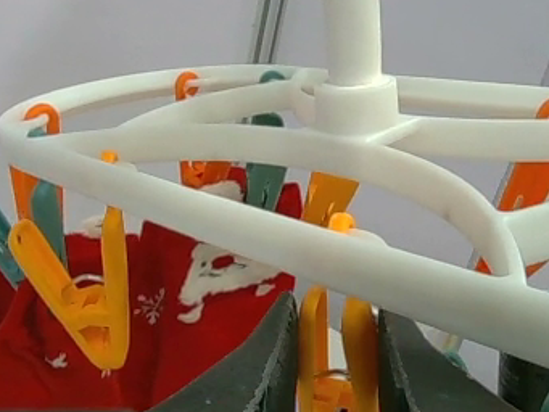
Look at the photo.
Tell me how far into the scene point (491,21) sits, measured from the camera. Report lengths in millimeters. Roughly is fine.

747 mm

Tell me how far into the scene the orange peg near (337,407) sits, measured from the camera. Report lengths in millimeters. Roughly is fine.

140 mm

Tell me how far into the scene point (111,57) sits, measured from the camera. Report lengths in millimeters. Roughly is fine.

734 mm

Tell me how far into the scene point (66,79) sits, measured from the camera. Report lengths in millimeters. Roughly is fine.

697 mm

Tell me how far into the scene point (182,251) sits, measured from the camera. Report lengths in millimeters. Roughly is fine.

194 mm

